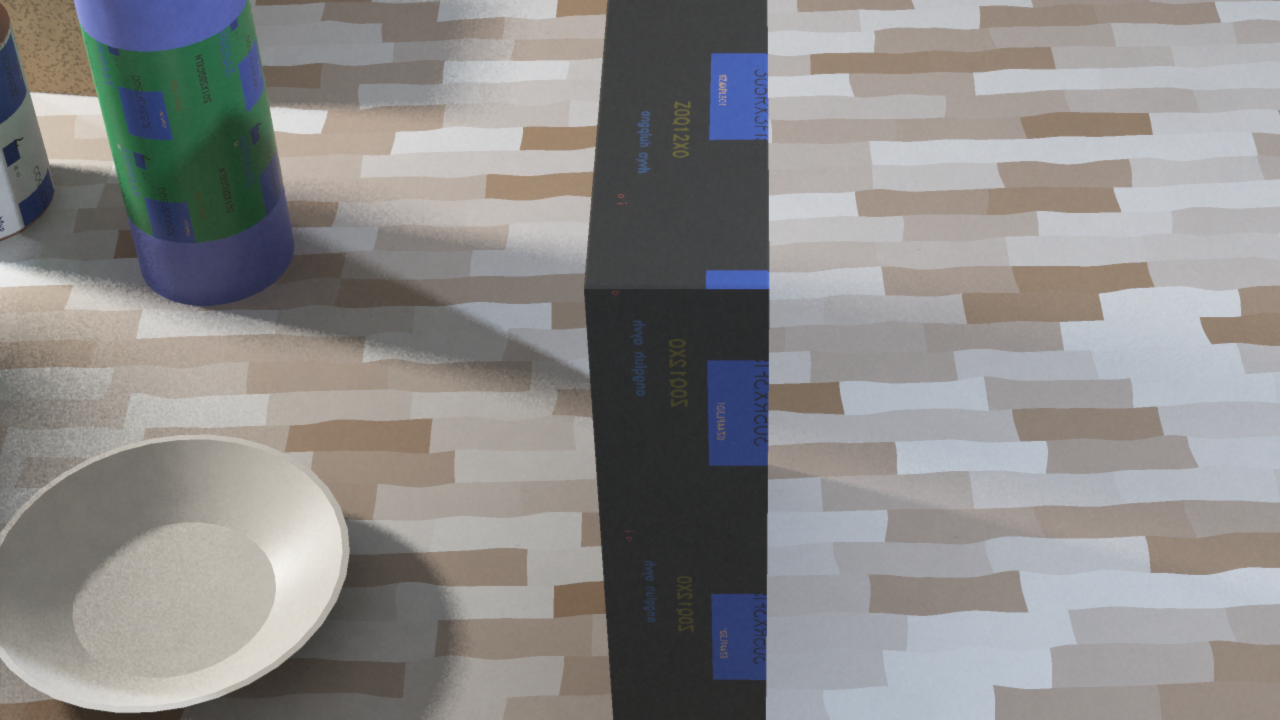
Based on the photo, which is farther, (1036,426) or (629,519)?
(1036,426)

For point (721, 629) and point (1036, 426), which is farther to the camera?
point (1036, 426)

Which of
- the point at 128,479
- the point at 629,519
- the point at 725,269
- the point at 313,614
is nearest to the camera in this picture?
the point at 725,269

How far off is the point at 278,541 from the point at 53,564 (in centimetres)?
9.5

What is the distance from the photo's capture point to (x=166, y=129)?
3.331 ft

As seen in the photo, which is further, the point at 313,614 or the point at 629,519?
the point at 313,614

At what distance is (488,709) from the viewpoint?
90.8 centimetres

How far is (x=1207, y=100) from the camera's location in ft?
3.869

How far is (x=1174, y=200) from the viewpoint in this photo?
112.2cm

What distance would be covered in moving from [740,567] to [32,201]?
0.518m

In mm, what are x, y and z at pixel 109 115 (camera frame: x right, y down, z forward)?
(-241, -111, 1026)

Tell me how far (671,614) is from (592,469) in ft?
0.747

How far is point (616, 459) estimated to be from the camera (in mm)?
728

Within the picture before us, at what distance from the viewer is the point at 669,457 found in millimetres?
726

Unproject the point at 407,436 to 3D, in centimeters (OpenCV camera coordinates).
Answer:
(-10.5, 3.5, 102.1)

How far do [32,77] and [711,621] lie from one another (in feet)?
1.982

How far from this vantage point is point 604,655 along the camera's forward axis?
0.926 meters

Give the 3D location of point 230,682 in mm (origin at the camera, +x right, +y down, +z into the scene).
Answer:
(-162, 128, 895)

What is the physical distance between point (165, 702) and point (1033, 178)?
1.678ft

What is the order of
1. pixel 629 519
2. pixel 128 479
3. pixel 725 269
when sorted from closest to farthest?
pixel 725 269, pixel 629 519, pixel 128 479

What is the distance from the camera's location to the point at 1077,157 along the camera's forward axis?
114.9cm

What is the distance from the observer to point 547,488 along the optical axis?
0.995 meters

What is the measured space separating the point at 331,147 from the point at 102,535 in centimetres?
28.4
